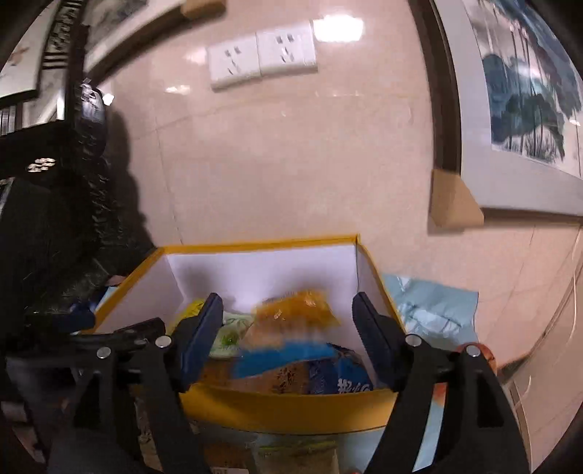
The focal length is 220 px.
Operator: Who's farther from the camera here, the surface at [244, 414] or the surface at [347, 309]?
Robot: The surface at [347, 309]
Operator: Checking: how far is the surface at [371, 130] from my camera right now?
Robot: About 11.3 in
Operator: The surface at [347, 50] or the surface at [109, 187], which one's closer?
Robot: The surface at [347, 50]
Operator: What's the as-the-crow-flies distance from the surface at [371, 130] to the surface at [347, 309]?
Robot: About 10.8 in
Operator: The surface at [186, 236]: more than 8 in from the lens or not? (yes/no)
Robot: Yes
